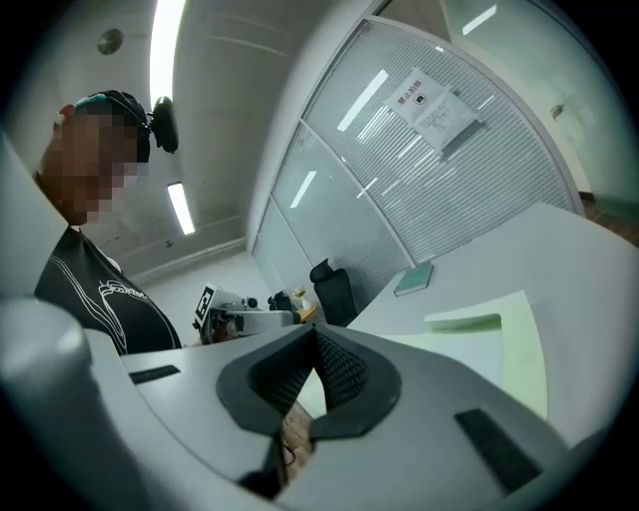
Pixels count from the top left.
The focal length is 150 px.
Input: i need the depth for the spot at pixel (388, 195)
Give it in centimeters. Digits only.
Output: 95.4
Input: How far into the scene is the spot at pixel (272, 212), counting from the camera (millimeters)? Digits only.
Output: 2256
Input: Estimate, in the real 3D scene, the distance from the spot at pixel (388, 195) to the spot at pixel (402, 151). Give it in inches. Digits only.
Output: 12.0
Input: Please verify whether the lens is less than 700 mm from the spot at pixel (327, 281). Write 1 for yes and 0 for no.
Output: 0
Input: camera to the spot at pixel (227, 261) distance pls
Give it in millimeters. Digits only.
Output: 3625
